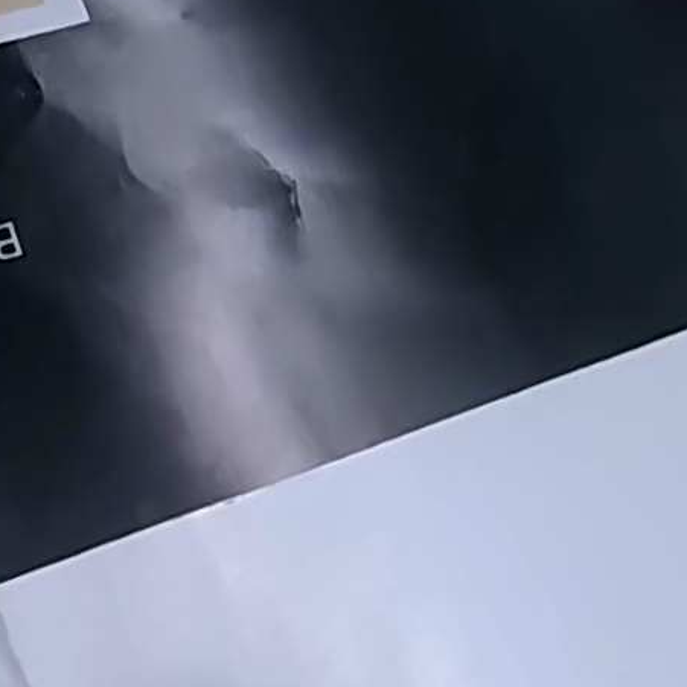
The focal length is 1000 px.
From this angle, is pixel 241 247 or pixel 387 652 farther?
pixel 241 247

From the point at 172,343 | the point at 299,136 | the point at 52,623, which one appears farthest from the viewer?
the point at 299,136

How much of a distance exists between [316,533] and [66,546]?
0.057m

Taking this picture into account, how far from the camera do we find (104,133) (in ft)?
0.895

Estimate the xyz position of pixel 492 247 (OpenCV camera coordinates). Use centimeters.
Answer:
(4.1, -2.7, 28.4)

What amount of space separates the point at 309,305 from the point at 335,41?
8.9cm

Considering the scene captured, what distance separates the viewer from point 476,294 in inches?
10.86

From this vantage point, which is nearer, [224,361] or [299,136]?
[224,361]

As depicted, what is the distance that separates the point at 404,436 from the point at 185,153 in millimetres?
99

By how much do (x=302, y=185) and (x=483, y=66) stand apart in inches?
2.91

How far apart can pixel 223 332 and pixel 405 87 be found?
0.323ft

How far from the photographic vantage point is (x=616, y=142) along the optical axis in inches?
12.04

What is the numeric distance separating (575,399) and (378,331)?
0.052 meters

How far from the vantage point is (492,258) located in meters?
0.282

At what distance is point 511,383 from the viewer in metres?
0.263

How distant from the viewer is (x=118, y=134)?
0.274 metres

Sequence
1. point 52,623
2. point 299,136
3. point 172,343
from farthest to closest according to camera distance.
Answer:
point 299,136, point 172,343, point 52,623

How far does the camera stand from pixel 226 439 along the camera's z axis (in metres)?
0.243

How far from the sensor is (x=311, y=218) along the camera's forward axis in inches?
10.87

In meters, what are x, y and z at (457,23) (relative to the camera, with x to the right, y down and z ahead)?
(0.036, -0.101, 0.315)

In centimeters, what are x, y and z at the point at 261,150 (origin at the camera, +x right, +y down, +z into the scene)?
(-2.3, -5.5, 28.2)

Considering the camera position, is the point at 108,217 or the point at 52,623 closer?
the point at 52,623

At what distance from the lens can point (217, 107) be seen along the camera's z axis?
11.16 inches
